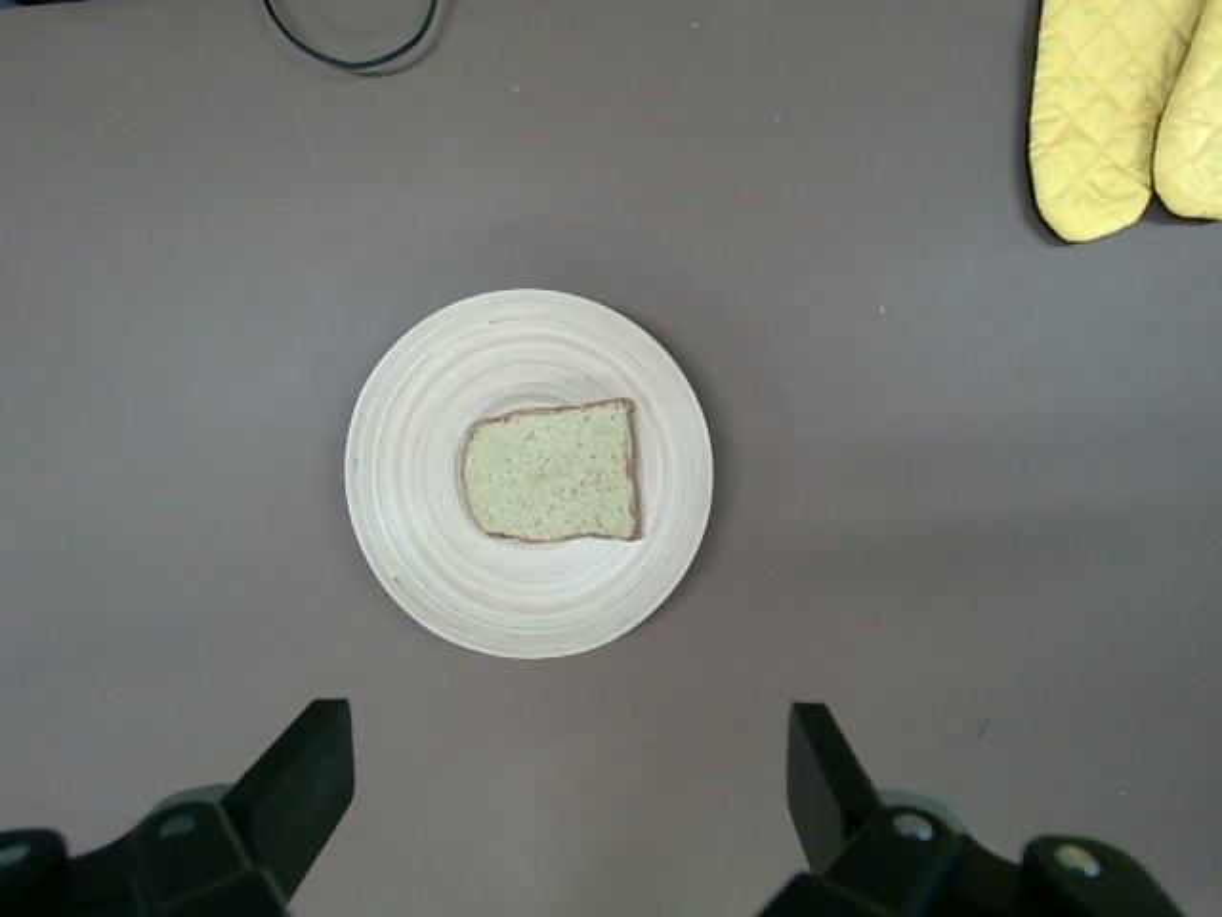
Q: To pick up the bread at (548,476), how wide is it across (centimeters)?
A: 14cm.
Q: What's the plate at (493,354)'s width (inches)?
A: 12in.
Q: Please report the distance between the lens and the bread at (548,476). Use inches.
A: 24in.
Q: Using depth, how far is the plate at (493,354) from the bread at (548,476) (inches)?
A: 4in.
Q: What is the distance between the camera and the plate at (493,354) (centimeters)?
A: 61cm.
